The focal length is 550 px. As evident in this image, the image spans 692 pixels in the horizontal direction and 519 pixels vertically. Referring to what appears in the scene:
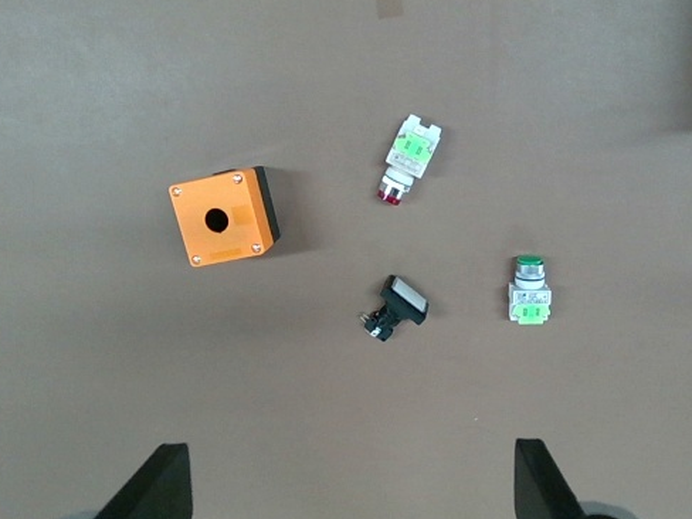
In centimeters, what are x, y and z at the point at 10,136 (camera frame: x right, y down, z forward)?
(-33.4, -12.3, 57.2)

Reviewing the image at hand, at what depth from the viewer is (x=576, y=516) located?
4.37 inches

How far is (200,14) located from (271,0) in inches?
2.71

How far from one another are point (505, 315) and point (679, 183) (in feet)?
0.696

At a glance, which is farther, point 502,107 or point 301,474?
point 301,474

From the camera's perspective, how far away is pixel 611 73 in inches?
19.08

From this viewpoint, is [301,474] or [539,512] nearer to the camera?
[539,512]

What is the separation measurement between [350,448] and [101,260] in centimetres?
33.5

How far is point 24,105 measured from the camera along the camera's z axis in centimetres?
56.2

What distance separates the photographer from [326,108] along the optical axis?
0.526 meters

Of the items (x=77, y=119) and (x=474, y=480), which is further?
(x=474, y=480)

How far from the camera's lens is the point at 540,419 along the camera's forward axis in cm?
58.1

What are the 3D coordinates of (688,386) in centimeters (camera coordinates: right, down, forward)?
(36.1, 13.4, 55.1)

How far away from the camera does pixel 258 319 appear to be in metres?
0.590

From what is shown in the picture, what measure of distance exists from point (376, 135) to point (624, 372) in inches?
14.02

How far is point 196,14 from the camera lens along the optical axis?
0.519 metres

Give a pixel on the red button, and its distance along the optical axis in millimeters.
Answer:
[404,160], 503 millimeters

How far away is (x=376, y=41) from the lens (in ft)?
1.656
